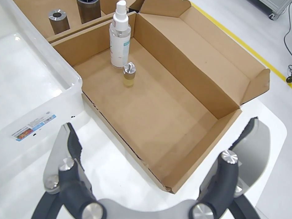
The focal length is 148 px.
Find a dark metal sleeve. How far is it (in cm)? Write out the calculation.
Location: (88, 6)
Edges: (78, 8), (100, 3)
Size in the image = √((100 − 78)² + (8 − 3)²) = 23 px
Real size ≈ 5.1 cm
Distance = focal length × real size / size in the image = 148 × 5.1 / 23 = 32.8 cm
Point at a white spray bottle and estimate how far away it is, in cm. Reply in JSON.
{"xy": [119, 39], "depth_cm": 28.2}
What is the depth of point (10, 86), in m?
0.286
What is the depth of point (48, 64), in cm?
31.7
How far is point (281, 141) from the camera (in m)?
0.384
